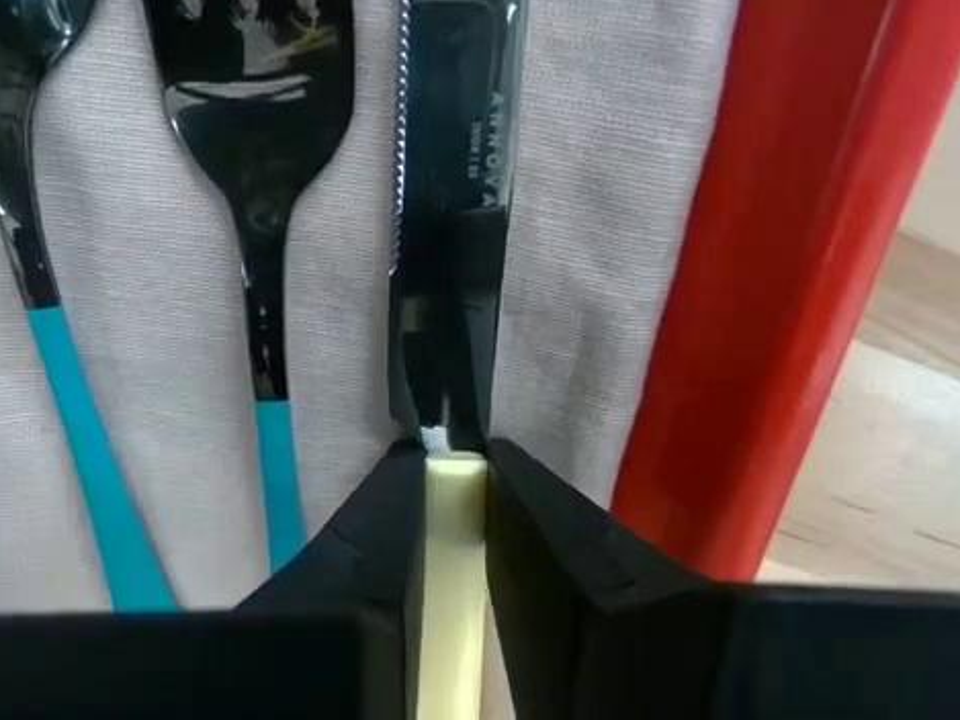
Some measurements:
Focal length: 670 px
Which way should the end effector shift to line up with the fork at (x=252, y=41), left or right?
Going by the photo, left.
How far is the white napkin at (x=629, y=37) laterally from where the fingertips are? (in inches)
Roughly 0.7 in right for the white napkin at (x=629, y=37).
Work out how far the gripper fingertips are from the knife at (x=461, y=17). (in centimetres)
Around 6.6 cm to the knife at (x=461, y=17).
